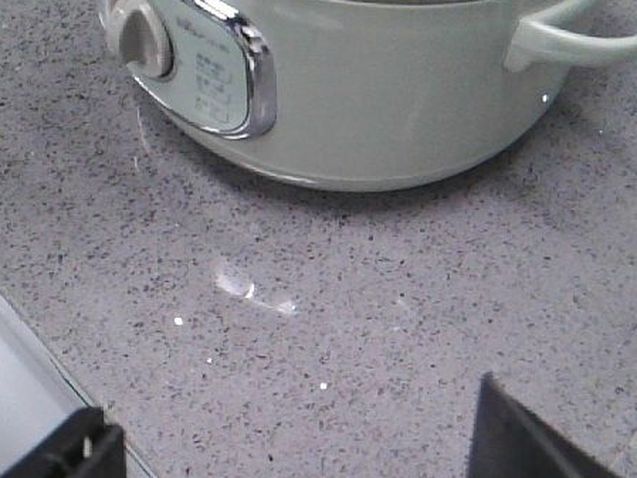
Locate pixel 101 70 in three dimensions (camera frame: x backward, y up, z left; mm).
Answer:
(-394, 95, 123)

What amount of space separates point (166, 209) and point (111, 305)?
0.059m

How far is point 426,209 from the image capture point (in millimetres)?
367

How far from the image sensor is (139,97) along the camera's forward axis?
387mm

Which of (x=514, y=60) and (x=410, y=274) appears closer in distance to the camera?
(x=514, y=60)

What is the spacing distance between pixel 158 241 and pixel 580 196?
0.222 m

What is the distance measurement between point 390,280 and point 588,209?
0.382 ft

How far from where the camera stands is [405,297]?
33.9 cm

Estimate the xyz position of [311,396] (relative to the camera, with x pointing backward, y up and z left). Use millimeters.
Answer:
(-307, -70, 3)

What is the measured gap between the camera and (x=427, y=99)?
0.290m

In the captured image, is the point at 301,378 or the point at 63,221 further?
the point at 63,221

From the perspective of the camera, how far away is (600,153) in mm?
397

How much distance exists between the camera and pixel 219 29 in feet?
0.871

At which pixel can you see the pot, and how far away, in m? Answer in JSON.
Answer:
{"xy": [399, 80], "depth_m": 0.278}

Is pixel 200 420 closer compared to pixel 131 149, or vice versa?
pixel 200 420

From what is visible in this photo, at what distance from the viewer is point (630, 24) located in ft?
1.495

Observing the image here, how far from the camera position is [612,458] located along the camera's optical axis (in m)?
0.308

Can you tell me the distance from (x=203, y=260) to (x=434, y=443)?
13.6 cm
